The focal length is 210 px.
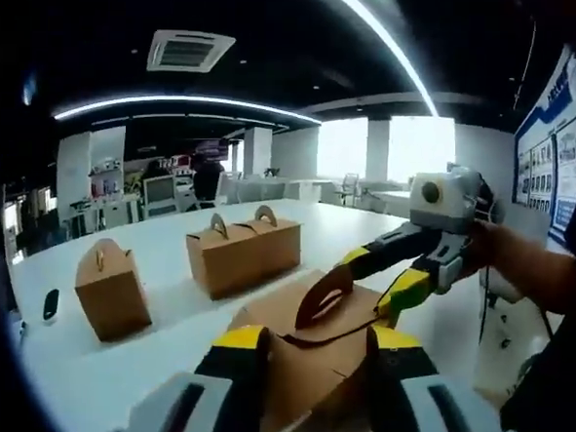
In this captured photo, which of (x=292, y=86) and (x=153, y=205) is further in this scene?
(x=292, y=86)

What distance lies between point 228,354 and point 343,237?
0.536 meters

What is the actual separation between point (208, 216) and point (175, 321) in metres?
0.703

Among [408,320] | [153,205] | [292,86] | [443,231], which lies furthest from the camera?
[292,86]

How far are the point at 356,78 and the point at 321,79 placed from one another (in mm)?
625

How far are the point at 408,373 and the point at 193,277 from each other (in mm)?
371

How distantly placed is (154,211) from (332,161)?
4.442 metres

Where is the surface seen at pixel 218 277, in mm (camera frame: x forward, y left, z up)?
(281, 104, -87)

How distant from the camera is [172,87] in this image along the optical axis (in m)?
2.611

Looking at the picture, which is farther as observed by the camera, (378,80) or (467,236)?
(378,80)

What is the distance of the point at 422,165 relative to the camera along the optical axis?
3748 millimetres

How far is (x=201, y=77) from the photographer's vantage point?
2.583 metres

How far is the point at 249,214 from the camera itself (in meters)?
0.903

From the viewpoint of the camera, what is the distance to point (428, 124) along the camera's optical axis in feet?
11.360

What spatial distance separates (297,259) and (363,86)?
407.4 cm

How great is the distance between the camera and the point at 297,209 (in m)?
1.027

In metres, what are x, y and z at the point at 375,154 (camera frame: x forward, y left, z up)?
(4.478, -2.061, 1.521)

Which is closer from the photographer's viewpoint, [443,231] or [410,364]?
[410,364]

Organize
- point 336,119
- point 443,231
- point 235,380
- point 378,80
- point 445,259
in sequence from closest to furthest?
point 235,380, point 445,259, point 443,231, point 378,80, point 336,119

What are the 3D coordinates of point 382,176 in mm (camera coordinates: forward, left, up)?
(4448, -2206, 988)

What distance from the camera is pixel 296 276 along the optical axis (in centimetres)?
35.7

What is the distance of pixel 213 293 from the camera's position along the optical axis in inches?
10.96

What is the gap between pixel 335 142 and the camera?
5.176 meters
